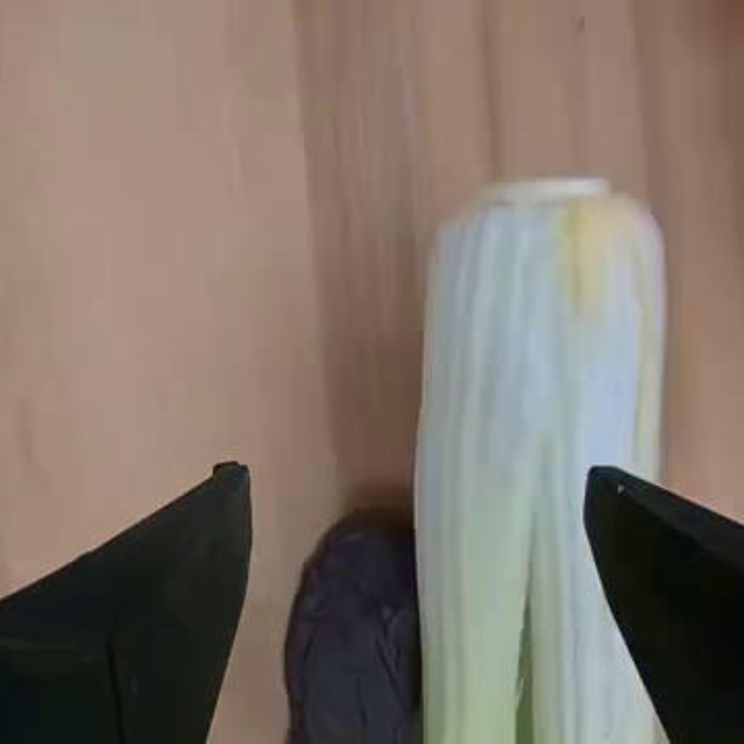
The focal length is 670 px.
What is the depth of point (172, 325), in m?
0.194
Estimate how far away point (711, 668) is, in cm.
7.5
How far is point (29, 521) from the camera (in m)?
0.209
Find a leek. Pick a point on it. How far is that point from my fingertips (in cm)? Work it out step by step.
Where the fingertips would meet: at (432, 493), depth: about 10.9 cm
Leek: at (546, 271), depth: about 13.3 cm
Ahead = object depth - fingertip depth = 13.3 - 10.9 = 2.4 cm
Right of the fingertips: about 2.5 cm
Down from the fingertips: about -4.0 cm
Total distance = sqrt(ahead^2 + right^2 + down^2) = sqrt(2.4^2 + 2.5^2 + (-4.0)^2) = 5.3 cm
